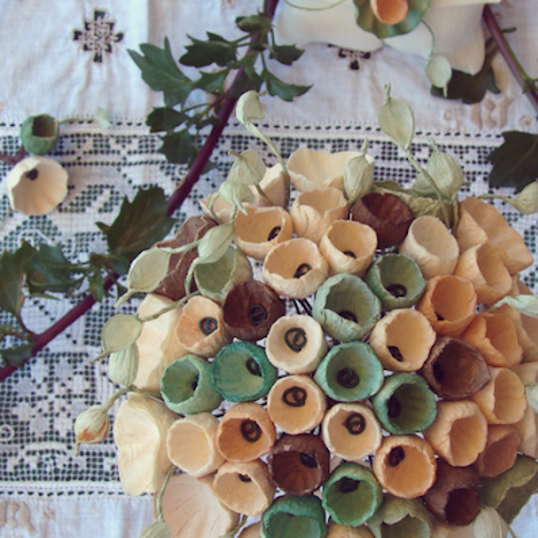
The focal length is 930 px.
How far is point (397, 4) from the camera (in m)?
0.595
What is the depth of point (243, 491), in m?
0.429
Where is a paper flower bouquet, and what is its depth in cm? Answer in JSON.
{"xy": [342, 380], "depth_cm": 43.4}
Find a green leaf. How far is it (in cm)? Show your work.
Location: (138, 224)
Edge pixels: (111, 252), (164, 194)
Span in pixels = √((164 − 111)² + (252 − 194)²) = 79 px
Actual span ≈ 5.0 cm
Distance from the camera = focal length × actual span / span in pixels = 930 × 5.0 / 79 = 58.9 cm
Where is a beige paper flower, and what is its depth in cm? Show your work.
Location: (157, 342)
Edge pixels: (151, 389), (163, 296)
Span in pixels = √((163 − 151)² + (389 − 296)²) = 94 px
Actual span ≈ 4.6 cm
Distance from the camera = focal length × actual span / span in pixels = 930 × 4.6 / 94 = 45.5 cm
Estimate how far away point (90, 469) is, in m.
0.629
